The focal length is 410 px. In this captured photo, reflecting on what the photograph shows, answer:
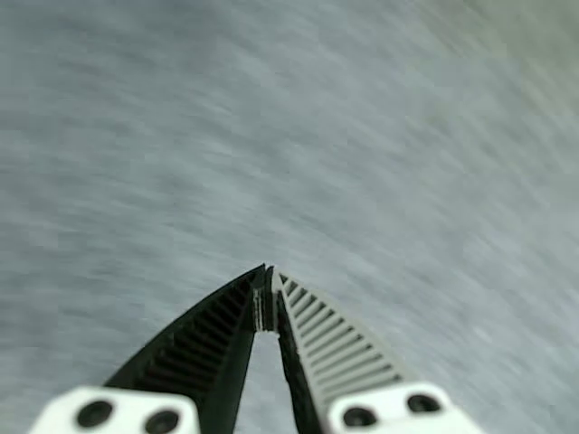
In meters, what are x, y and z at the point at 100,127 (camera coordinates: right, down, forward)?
(-0.085, -0.040, 0.193)

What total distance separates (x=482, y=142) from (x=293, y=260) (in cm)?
11.0

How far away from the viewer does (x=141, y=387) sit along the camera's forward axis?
8.0 centimetres

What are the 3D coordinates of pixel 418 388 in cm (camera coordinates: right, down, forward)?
(2.5, 3.2, 7.6)

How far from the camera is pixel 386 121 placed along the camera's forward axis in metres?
0.199

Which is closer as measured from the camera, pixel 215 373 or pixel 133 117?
pixel 215 373

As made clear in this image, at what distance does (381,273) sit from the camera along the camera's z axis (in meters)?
0.214

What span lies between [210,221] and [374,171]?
85mm

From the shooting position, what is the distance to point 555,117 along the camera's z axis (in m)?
0.200

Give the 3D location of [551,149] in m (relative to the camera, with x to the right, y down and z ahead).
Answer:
(0.133, -0.031, 0.204)

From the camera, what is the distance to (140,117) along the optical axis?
193 mm

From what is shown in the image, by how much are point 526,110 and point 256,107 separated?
13.0 cm

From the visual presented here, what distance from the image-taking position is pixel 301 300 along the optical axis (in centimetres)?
10.6

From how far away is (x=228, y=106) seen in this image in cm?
19.3

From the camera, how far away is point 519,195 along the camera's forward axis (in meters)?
0.208

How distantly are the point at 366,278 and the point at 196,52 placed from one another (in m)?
0.138

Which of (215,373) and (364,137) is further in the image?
(364,137)

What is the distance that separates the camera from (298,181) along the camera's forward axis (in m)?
0.201

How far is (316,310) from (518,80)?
16.3cm

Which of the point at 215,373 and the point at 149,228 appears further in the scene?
the point at 149,228

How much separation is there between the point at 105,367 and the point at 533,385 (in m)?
0.239
